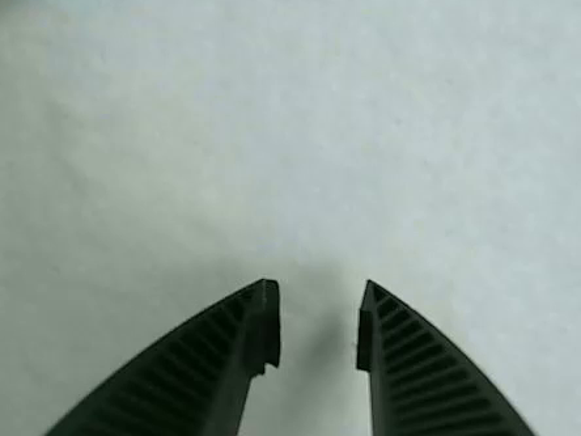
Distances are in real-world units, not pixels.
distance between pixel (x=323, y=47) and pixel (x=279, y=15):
0.6 inches.
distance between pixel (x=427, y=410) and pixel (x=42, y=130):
4.8 inches.
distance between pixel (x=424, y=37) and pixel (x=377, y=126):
1.1 inches.
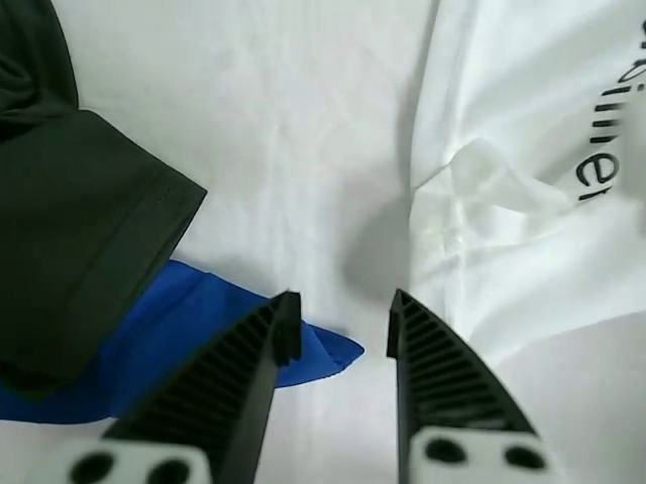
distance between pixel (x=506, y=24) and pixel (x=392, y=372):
5.6 inches.
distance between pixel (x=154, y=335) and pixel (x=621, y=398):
7.8 inches.
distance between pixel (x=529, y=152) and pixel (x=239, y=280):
4.8 inches.
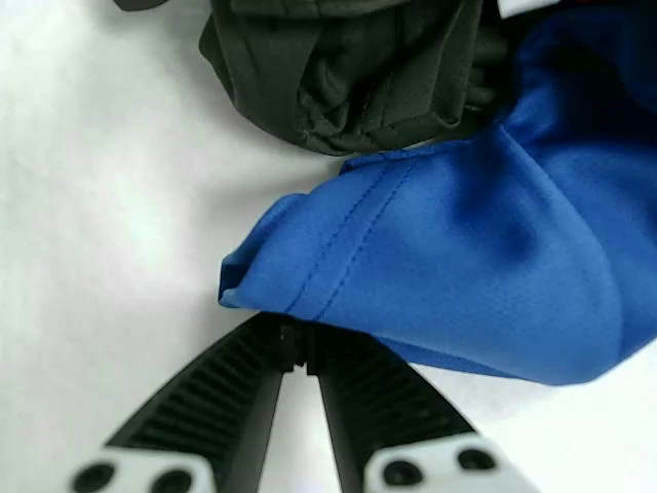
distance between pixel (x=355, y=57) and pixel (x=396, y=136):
0.9 inches.
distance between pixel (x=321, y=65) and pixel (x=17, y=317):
4.5 inches.
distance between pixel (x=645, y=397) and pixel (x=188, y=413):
5.0 inches.
